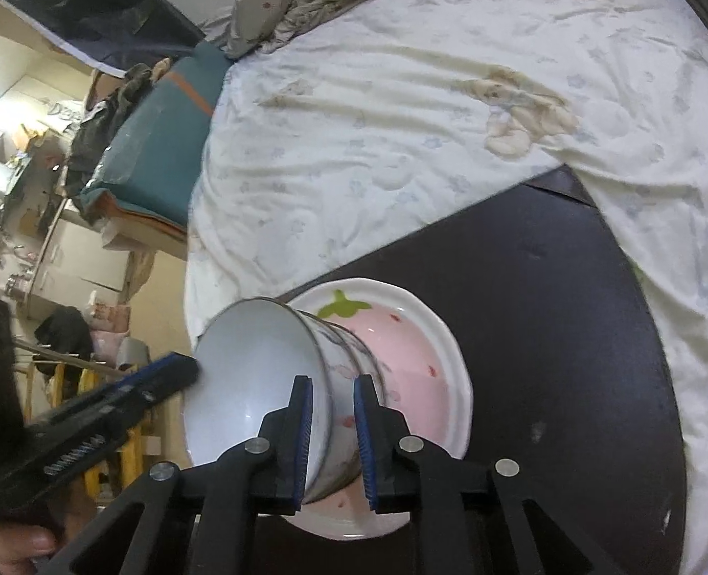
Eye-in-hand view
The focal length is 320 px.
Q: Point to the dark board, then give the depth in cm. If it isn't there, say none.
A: column 573, row 323, 18.5 centimeters
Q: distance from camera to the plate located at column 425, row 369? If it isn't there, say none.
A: 20.9 centimeters
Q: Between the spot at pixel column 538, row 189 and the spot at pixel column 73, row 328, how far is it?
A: 231.6 centimeters
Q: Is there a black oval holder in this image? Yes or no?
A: No
